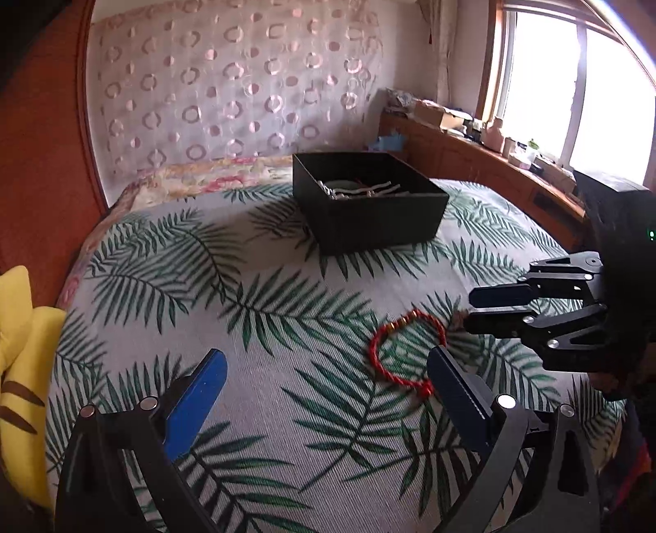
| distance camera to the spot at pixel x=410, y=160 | 70 inches |
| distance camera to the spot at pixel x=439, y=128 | 56 inches |
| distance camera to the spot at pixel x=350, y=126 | 74 inches |
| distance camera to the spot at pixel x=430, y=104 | 55 inches |
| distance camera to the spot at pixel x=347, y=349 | 6 inches |
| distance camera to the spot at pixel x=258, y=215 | 11 inches |
